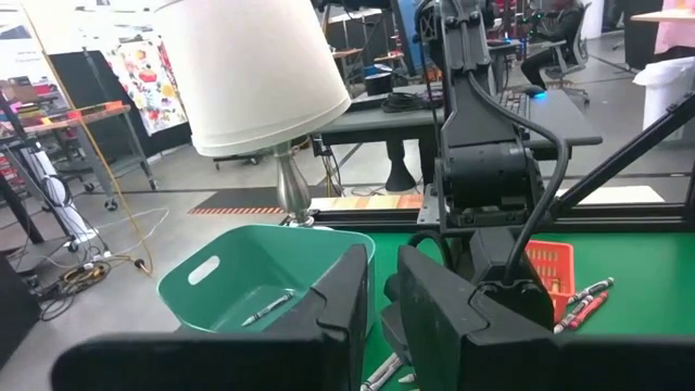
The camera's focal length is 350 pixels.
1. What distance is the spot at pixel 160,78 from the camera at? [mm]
The depth is 5019 mm.
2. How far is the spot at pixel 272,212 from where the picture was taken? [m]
3.056 m from the camera.
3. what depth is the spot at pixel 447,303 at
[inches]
Around 2.7 in.
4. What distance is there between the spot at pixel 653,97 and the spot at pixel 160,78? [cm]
roughly 561.7 cm
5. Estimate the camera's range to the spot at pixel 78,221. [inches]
Depth: 118.8 in.
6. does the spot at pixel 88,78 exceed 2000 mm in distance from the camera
Yes
